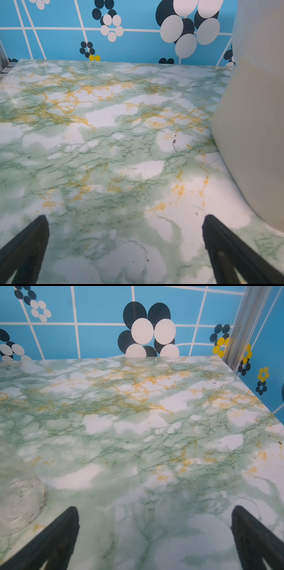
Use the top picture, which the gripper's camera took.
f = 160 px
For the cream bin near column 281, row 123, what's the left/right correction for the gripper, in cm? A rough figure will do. Right 13 centimetres.
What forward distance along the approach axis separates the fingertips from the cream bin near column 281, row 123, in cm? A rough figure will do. 6 centimetres.
